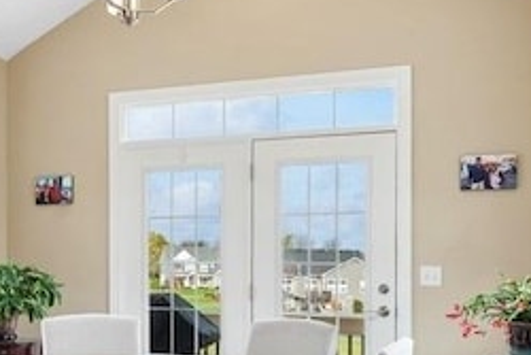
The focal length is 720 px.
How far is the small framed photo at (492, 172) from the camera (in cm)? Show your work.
Opposite edges: (458, 171), (519, 171)
Physical size ~ 33.0 cm
Size in the image = 519 - 458 = 61 px
Depth = focal length * physical size / size in the image = 720 * 33.0 / 61 = 389.5 cm
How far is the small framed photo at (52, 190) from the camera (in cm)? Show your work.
Opposite edges: (33, 190), (75, 190)
Physical size ~ 28.3 cm
Size in the image = 75 - 33 = 42 px
Depth = focal length * physical size / size in the image = 720 * 28.3 / 42 = 485.1 cm
